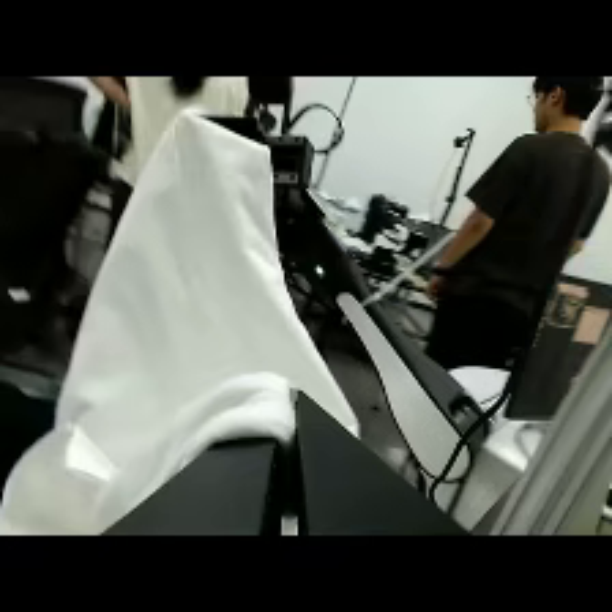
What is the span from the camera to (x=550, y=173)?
5.165 feet
